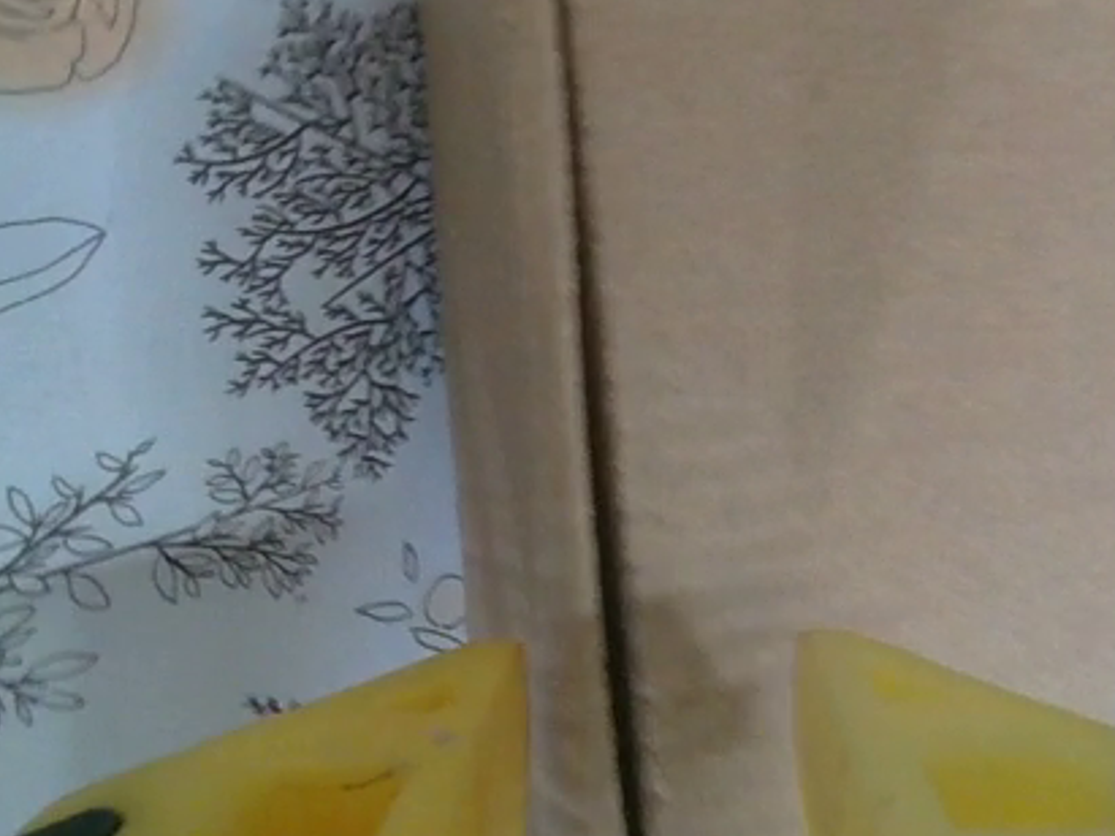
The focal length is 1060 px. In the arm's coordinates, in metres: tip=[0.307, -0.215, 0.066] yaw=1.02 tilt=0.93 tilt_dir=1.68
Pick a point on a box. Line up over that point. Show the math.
Box: pixel (969, 248)
Going straight down, the gripper lands at: (624, 679)
Error right in the image: about 0.043 m
Error up in the image: about 0.041 m
Image right, in the arm's axes = (cos(yaw), sin(yaw)) = (cos(1.02), sin(1.02)) = (0.523, 0.852)
Image up, in the arm's axes = (-sin(yaw), cos(yaw)) = (-0.852, 0.523)
Move = error right * image right + error up * image up = 0.043 * (0.523, 0.852) + 0.041 * (-0.852, 0.523) = (-0.012, 0.058) m
Target = tip + move = (0.307, -0.215) + (-0.012, 0.058) = (0.295, -0.157) m
Length of the move = sqrt((-0.012)^2 + 0.058^2) = 0.059 m
Lined up already (within 0.02 m)? 0.059 >= 0.02, so no
